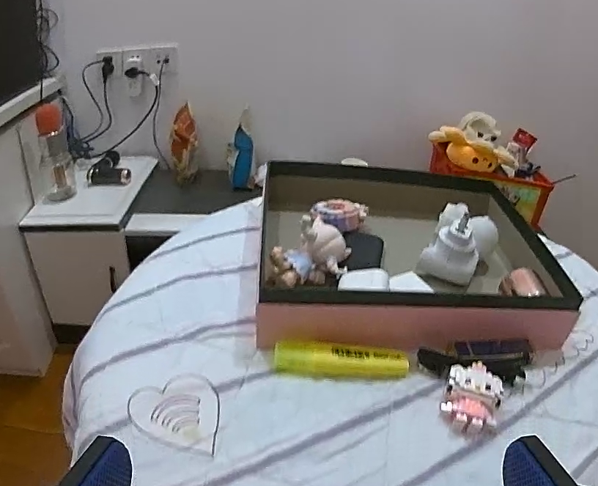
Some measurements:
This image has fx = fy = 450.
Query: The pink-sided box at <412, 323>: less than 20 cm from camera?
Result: No.
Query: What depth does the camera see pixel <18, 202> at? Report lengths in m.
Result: 1.019 m or so.
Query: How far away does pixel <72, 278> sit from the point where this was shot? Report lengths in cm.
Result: Depth: 112.6 cm.
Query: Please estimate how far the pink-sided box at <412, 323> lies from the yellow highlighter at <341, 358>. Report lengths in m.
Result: Just about 0.063 m.
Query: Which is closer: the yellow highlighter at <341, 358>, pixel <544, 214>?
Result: Should be the yellow highlighter at <341, 358>.
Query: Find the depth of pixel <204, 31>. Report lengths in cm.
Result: I'd say 117.1 cm.
